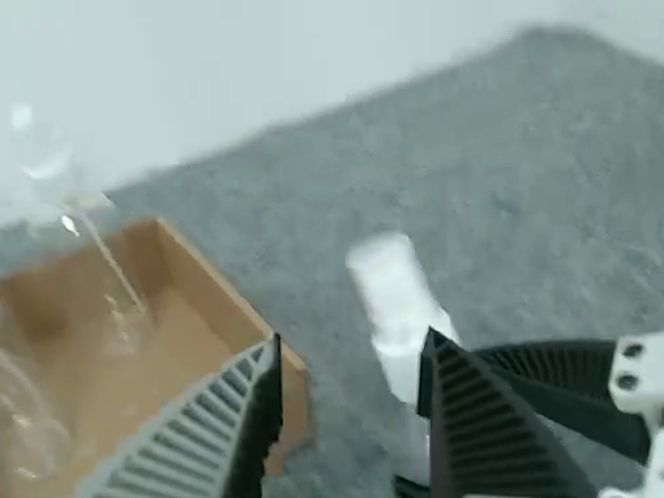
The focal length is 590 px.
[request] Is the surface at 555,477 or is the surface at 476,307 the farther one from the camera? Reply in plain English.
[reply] Looks like the surface at 476,307.
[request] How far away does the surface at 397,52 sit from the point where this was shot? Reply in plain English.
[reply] I'd estimate 64.6 cm.
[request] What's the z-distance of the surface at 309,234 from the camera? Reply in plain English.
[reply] Estimated at 43.2 cm.
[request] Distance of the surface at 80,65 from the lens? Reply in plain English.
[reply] 48.6 cm.
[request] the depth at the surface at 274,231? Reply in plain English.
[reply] 43.9 cm or so.
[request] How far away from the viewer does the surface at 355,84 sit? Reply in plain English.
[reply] The surface at 355,84 sits about 63.7 cm away.
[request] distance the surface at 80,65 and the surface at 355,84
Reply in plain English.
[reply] I get 27.7 cm.
